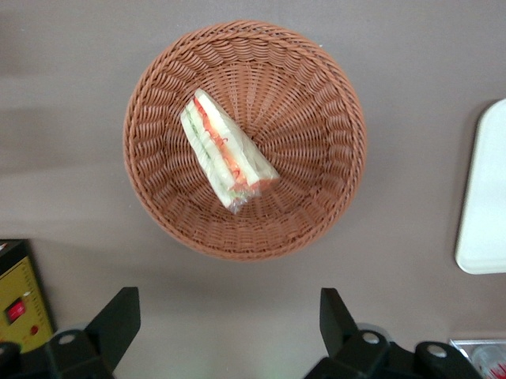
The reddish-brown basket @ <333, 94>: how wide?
28.7cm
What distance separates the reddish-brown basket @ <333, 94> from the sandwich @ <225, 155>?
14.6cm
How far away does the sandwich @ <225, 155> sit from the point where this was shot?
32.2cm
